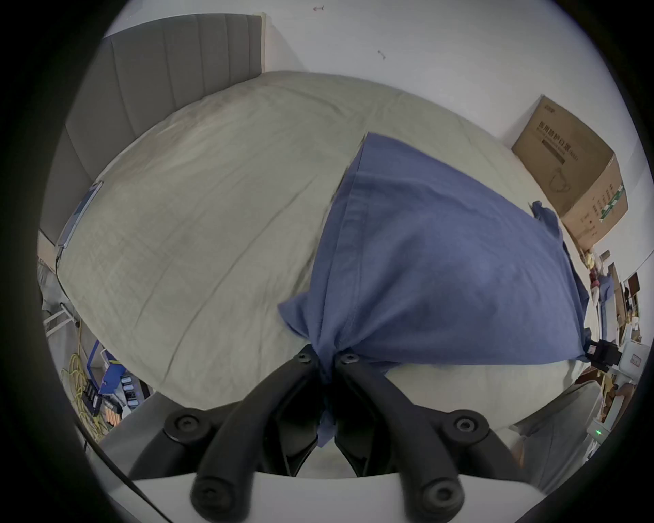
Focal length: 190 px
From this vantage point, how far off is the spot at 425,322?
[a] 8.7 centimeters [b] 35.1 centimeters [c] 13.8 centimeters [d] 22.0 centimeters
[c] 13.8 centimeters
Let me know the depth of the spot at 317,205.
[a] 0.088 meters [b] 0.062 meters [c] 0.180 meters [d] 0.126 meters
[c] 0.180 meters
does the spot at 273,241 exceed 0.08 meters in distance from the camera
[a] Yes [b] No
[a] Yes
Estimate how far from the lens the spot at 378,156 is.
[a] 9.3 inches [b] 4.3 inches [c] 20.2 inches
[a] 9.3 inches
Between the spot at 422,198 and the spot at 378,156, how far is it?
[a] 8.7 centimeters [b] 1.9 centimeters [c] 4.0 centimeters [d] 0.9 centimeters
[a] 8.7 centimeters
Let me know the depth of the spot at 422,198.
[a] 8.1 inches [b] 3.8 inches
[a] 8.1 inches
